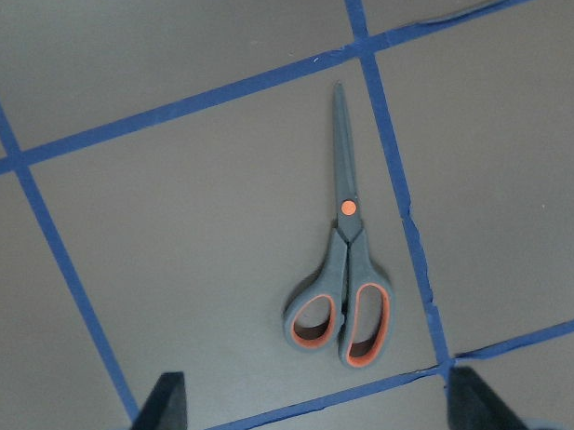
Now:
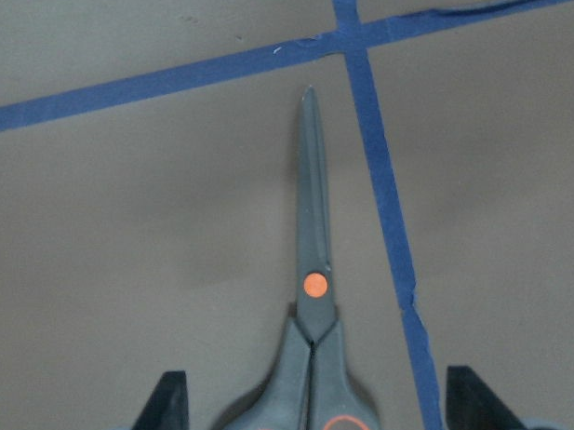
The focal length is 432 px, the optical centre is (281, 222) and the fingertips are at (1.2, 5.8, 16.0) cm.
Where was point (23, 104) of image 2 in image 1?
[157, 109]
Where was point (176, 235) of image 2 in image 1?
[256, 183]
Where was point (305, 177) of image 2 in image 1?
[338, 141]
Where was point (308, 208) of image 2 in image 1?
[341, 161]
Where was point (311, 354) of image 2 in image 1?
[348, 249]
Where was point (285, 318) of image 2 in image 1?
[330, 229]
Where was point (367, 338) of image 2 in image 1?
[381, 237]
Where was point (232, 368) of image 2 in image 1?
[299, 261]
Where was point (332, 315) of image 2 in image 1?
[359, 225]
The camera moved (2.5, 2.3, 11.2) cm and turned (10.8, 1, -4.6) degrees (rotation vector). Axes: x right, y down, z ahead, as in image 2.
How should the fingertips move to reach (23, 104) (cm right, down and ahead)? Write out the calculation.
Match in image 1: (157, 109)
Lens distortion: small
Corrected for the turn = (157, 109) rotated by (-10.8, -1, 4.6) degrees = (159, 183)
Shift in x = 159 - 23 = 136 px
Pixels from centre = 159 - 281 = -122 px
Depth = (focal length * move right - pixels from centre * move ahead) / shift = (432 * 2.5 - (-122) * 11.2) / 136 = (1080 - (-1366.4)) / 136 = 2446.4 / 136 = 18.0 cm
Right of the camera = (x - centre x) * depth / focal length = (23 - 281) * 18.0 / 432 = -10.8 cm
Down from the camera = (y - centre y) * depth / focal length = (104 - 222) * 18.0 / 432 = -4.9 cm
Offset = (right, down, depth) - fingertips = (-10.8, -4.9, 18.0) - (1.2, 5.8, 16.0) = (-12.0, -10.7, 2.0) cm
Would closing now pinch that exact spot? no
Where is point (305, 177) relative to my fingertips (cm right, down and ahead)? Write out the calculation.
Match in image 1: (338, 141)
Lens distortion: small
Corrected for the turn = (338, 141) rotated by (-10.8, -1, 4.6) degrees = (332, 228)
Shift in y = 228 - 177 = 51 px
Pixels from centre = 228 - 222 = 6 px
Depth = (focal length * move down - pixels from centre * move ahead) / shift = (432 * 2.3 - 6 * 11.2) / 51 = (993.6 - 67.2) / 51 = 926.4 / 51 = 18.2 cm
Right of the camera = (x - centre x) * depth / focal length = (305 - 281) * 18.2 / 432 = 1.0 cm
Down from the camera = (y - centre y) * depth / focal length = (177 - 222) * 18.2 / 432 = -1.9 cm
Offset = (right, down, depth) - fingertips = (1.0, -1.9, 18.2) - (1.2, 5.8, 16.0) = (-0.2, -7.7, 2.2) cm
Would closing now pinch that exact spot? no
